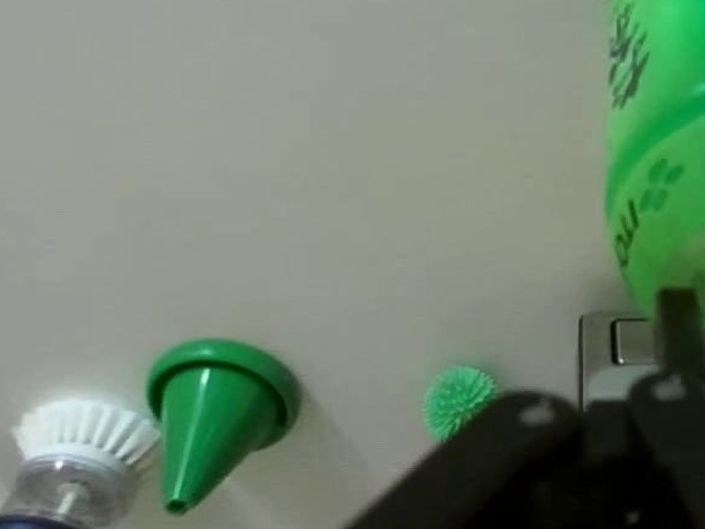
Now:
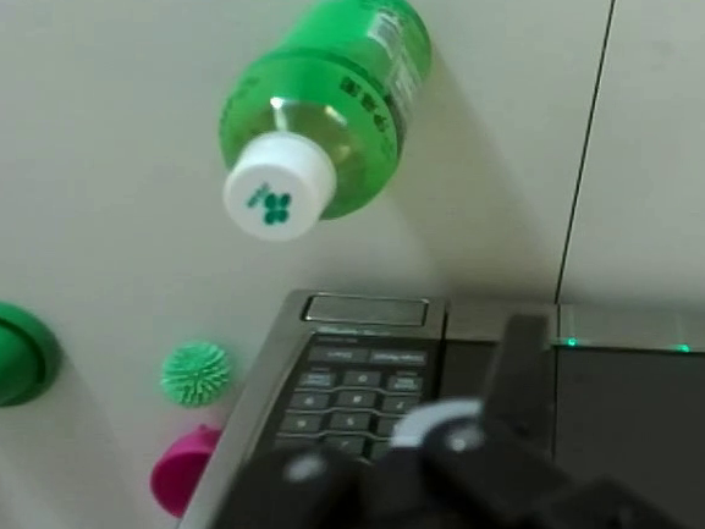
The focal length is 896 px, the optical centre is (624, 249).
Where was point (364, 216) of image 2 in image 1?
hidden
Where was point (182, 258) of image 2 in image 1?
[432, 274]
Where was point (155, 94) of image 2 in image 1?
[387, 76]
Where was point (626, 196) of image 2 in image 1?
out of view
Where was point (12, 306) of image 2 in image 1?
[236, 342]
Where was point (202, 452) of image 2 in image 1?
hidden
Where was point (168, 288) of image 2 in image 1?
[416, 309]
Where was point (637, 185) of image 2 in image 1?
out of view
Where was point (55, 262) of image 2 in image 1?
[280, 289]
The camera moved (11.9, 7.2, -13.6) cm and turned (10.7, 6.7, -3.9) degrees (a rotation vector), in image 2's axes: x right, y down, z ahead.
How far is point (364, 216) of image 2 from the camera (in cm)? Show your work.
In image 1: hidden, so can't triangulate
Depth ≈ 51.3 cm
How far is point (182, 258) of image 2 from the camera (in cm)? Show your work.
In image 1: (432, 274)
Lens distortion: small
With the camera's turn undone = (432, 274) rotated by (-10.7, -6.7, 3.9) degrees = (306, 430)
Shift in y = 430 - 258 = 172 px
Pixels from centre = 430 - 249 = 181 px
Depth = (focal length × move down - pixels from centre × move ahead) / shift = (896 × 7.2 - 181 × (-13.6)) / 172 = (6451.2 - (-2461.6)) / 172 = 8912.8 / 172 = 51.8 cm
